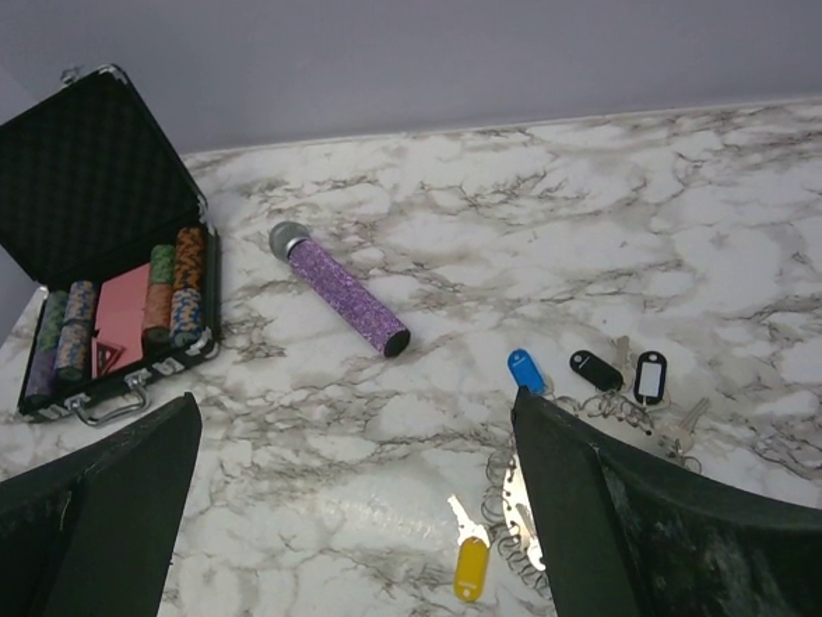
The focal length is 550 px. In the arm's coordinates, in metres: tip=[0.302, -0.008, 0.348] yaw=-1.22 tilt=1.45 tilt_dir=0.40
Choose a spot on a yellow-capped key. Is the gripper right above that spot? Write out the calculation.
Yellow-capped key: pixel (473, 563)
Where the gripper would land: (544, 578)
Offset right in the image ≈ -0.053 m
Offset up in the image ≈ 0.015 m
Image right, in the arm's axes = (cos(yaw), sin(yaw)) = (cos(-1.22), sin(-1.22)) = (0.344, -0.939)
Image up, in the arm's axes = (-sin(yaw), cos(yaw)) = (0.939, 0.344)
Move = offset right × image right + offset up × image up = -0.053 × (0.344, -0.939) + 0.015 × (0.939, 0.344) = (-0.004, 0.055) m
Target = tip + move = (0.302, -0.008) + (-0.004, 0.055) = (0.298, 0.047) m
Distance to move = √((-0.004)² + 0.055²) = 0.055 m
Lined up (within 0.02 m)? 0.055 ≥ 0.02, so no
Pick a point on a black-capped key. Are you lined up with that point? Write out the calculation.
Black-capped key: pixel (587, 364)
Where the gripper would land: (544, 578)
Offset right in the image ≈ 0.065 m
Offset up in the image ≈ 0.165 m
Image right, in the arm's axes = (cos(yaw), sin(yaw)) = (cos(-1.22), sin(-1.22)) = (0.344, -0.939)
Image up, in the arm's axes = (-sin(yaw), cos(yaw)) = (0.939, 0.344)
Move = offset right × image right + offset up × image up = 0.065 × (0.344, -0.939) + 0.165 × (0.939, 0.344) = (0.177, -0.004) m
Target = tip + move = (0.302, -0.008) + (0.177, -0.004) = (0.479, -0.012) m
Distance to move = √(0.177² + (-0.004)²) = 0.177 m
Lined up (within 0.02 m)? 0.177 ≥ 0.02, so no
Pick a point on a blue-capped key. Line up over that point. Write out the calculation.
Blue-capped key: pixel (522, 364)
Where the gripper would land: (544, 578)
Offset right in the image ≈ 0.011 m (measured in the arm's xy plane; from this camera angle, the point appears left of the landing spot)
Offset up in the image ≈ 0.177 m
Image right, in the arm's axes = (cos(yaw), sin(yaw)) = (cos(-1.22), sin(-1.22)) = (0.344, -0.939)
Image up, in the arm's axes = (-sin(yaw), cos(yaw)) = (0.939, 0.344)
Move = offset right × image right + offset up × image up = 0.011 × (0.344, -0.939) + 0.177 × (0.939, 0.344) = (0.170, 0.051) m
Target = tip + move = (0.302, -0.008) + (0.170, 0.051) = (0.472, 0.043) m
Distance to move = √(0.170² + 0.051²) = 0.177 m
Lined up before moving (within 0.02 m)? 0.177 ≥ 0.02, so no
